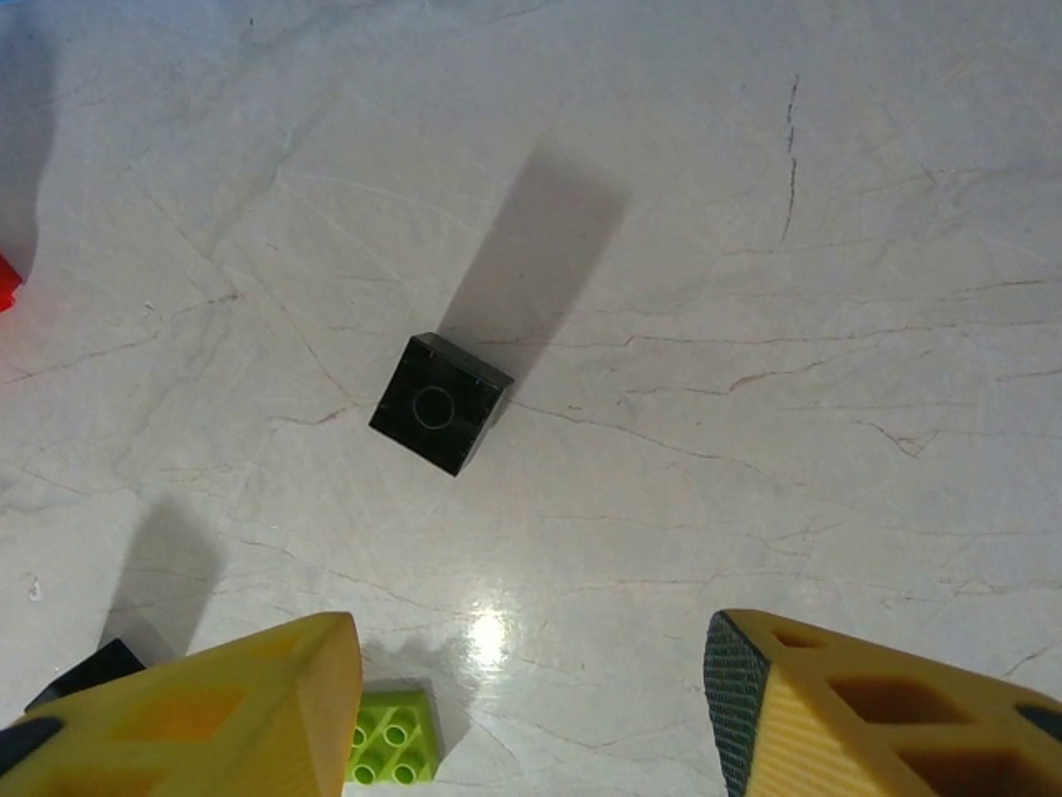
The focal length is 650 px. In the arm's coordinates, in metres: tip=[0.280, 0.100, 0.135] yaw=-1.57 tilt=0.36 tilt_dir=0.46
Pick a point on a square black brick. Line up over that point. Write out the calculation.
Square black brick: pixel (440, 399)
Spot straight below the gripper: (593, 454)
Error right in the image ≈ -0.044 m
Error up in the image ≈ 0.021 m
Image right, in the arm's axes = (cos(yaw), sin(yaw)) = (cos(-1.57), sin(-1.57)) = (0.001, -1.000)
Image up, in the arm's axes = (-sin(yaw), cos(yaw)) = (1.000, 0.001)
Move = error right · image right + error up · image up = -0.044 · (0.001, -1.000) + 0.021 · (1.000, 0.001) = (0.021, 0.044) m
Target = tip + move = (0.280, 0.100) + (0.021, 0.044) = (0.301, 0.144) m
Length of the move = √(0.021² + 0.044²) = 0.049 m
Lined up already (within 0.02 m)? 0.049 ≥ 0.02, so no
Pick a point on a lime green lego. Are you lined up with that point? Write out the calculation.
Lime green lego: pixel (395, 743)
Spot straight below the gripper: (593, 454)
Error right in the image ≈ -0.070 m
Error up in the image ≈ -0.105 m
Image right, in the arm's axes = (cos(yaw), sin(yaw)) = (cos(-1.57), sin(-1.57)) = (0.001, -1.000)
Image up, in the arm's axes = (-sin(yaw), cos(yaw)) = (1.000, 0.001)
Move = error right · image right + error up · image up = -0.070 · (0.001, -1.000) + (-0.105) · (1.000, 0.001) = (-0.105, 0.070) m
Target = tip + move = (0.280, 0.100) + (-0.105, 0.070) = (0.175, 0.170) m
Length of the move = √((-0.105)² + 0.070²) = 0.126 m
Lined up (within 0.02 m)? 0.126 ≥ 0.02, so no
